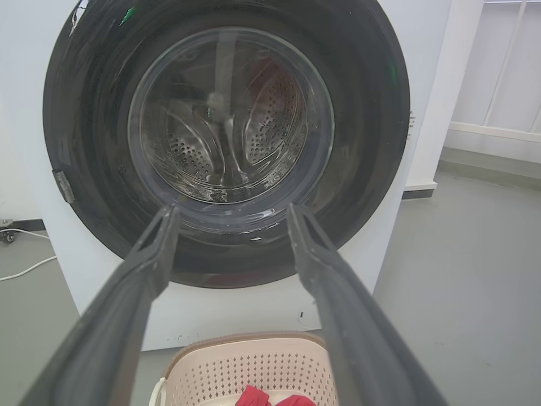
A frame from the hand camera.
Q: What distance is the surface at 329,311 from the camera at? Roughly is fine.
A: Approx. 7 centimetres
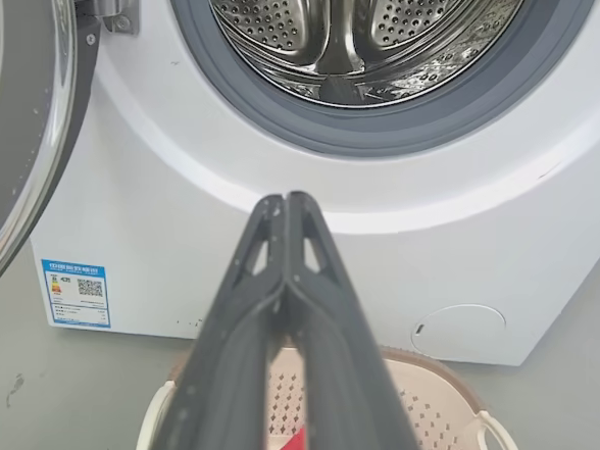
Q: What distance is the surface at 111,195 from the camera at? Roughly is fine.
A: Approx. 49 centimetres
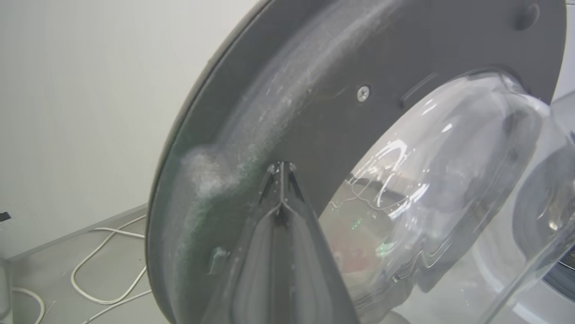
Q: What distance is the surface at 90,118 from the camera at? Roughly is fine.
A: Approx. 66 centimetres
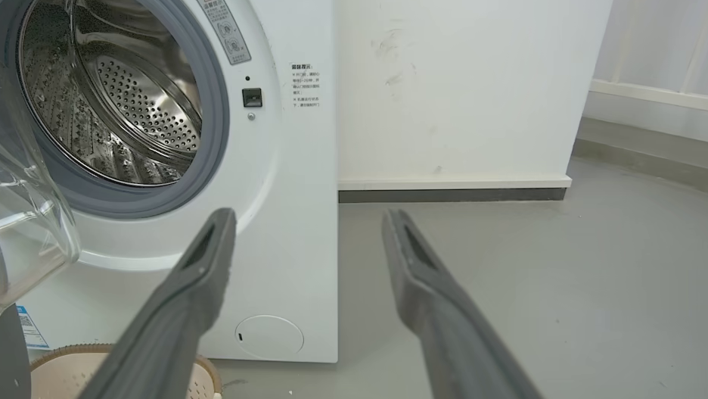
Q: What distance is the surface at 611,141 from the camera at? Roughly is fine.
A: Approx. 145 centimetres
